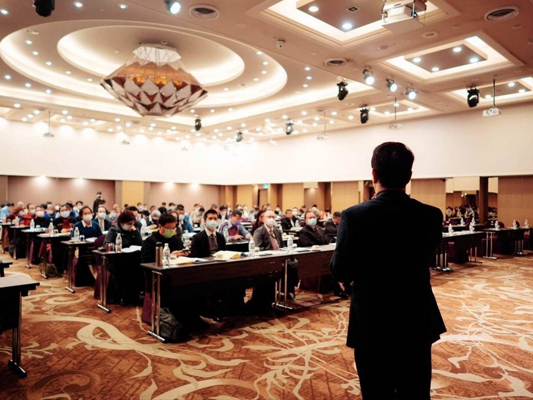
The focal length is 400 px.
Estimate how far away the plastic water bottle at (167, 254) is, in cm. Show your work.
Edge pixels: (167, 243), (166, 266)
Physical span: about 27.9 cm
Span in pixels = sqrt((167 - 166)^2 + (266 - 243)^2) = 23 px
Depth = focal length * physical span / span in pixels = 400 * 27.9 / 23 = 485.2 cm
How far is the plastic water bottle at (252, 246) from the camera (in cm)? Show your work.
Edge pixels: (251, 237), (251, 256)
Physical span: about 27.3 cm
Span in pixels = 256 - 237 = 19 px
Depth = focal length * physical span / span in pixels = 400 * 27.3 / 19 = 574.7 cm
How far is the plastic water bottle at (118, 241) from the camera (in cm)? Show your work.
Edge pixels: (118, 232), (118, 252)
Physical span: about 30.2 cm
Span in pixels = 252 - 232 = 20 px
Depth = focal length * physical span / span in pixels = 400 * 30.2 / 20 = 604.0 cm
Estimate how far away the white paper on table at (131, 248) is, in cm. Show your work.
Edge pixels: (121, 250), (141, 247)
Physical span: about 32.2 cm
Span in pixels = sqrt((141 - 121)^2 + (250 - 247)^2) = 20 px
Depth = focal length * physical span / span in pixels = 400 * 32.2 / 20 = 644.0 cm
